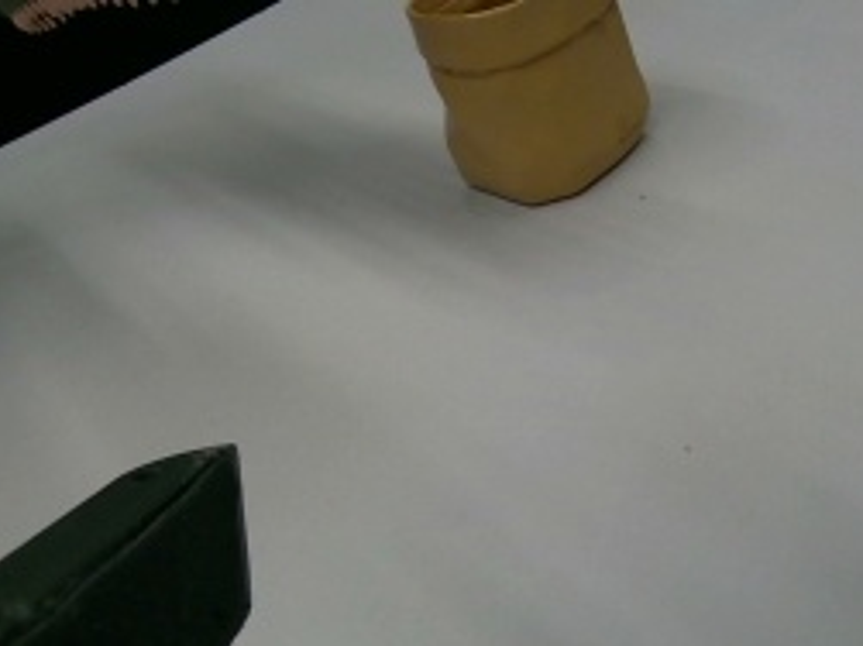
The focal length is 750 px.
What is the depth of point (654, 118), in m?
0.329
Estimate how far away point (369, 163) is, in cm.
36.5
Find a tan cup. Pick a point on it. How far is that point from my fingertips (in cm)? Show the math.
Where the fingertips would meet: at (594, 455), depth ≈ 11.2 cm
Tan cup: at (531, 91), depth ≈ 26.6 cm
Forward = object depth − fingertip depth = 26.6 − 11.2 = 15.4 cm
Right of the fingertips ≈ -1.0 cm
Down from the fingertips ≈ -12.1 cm
Distance = √(forward² + right² + down²) = √(15.4² + (-1.0)² + (-12.1)²) = 19.6 cm
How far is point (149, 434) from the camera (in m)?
0.265
